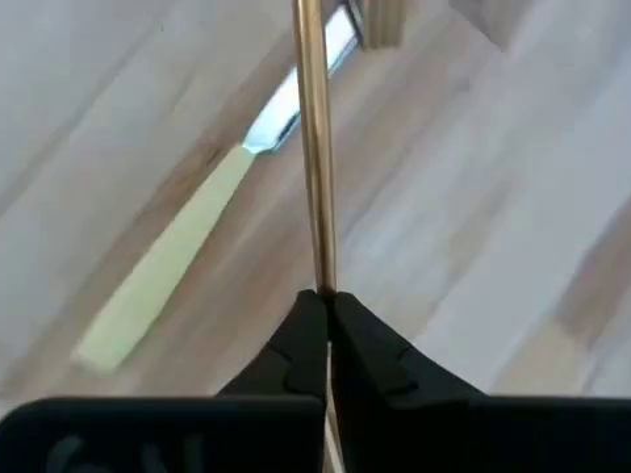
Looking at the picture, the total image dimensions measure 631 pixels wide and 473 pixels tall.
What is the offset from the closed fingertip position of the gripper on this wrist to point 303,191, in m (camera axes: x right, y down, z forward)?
(-0.008, -0.038, 0.070)

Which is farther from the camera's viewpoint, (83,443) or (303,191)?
(303,191)

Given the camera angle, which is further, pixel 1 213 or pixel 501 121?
pixel 501 121

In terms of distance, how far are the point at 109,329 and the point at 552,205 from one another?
202 mm

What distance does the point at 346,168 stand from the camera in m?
0.183

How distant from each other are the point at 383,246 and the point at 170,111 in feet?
0.347

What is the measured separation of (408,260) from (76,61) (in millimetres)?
160

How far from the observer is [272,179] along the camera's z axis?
0.582 feet

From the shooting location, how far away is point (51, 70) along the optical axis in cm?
16.0

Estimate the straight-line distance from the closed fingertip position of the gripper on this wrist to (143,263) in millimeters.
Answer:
94

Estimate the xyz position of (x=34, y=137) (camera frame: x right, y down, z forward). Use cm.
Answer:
(-11.1, -3.9, 16.0)

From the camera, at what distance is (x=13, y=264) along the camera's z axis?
0.159 meters

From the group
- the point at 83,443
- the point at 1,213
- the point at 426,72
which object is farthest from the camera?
the point at 426,72

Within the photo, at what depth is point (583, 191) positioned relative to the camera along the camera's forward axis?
0.669 ft

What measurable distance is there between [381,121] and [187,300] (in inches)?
4.41

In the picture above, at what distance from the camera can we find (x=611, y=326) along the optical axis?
8.18 inches

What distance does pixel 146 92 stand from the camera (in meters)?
0.167

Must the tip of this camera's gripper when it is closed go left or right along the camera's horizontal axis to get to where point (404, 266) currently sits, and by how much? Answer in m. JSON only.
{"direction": "right", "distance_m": 0.036}

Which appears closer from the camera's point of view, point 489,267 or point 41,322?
point 41,322

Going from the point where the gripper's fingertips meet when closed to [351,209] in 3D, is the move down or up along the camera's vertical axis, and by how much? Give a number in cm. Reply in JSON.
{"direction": "up", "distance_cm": 3.0}

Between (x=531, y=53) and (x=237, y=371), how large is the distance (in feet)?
0.631

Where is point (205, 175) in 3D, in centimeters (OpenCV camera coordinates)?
(-4.5, -2.5, 17.2)

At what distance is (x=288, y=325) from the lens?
0.084 meters

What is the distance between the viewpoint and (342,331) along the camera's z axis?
8.3 centimetres

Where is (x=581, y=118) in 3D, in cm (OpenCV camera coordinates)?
(12.2, -5.4, 20.3)

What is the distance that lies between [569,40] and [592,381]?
15.9 cm

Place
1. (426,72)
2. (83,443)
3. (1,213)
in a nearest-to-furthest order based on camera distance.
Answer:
(83,443), (1,213), (426,72)
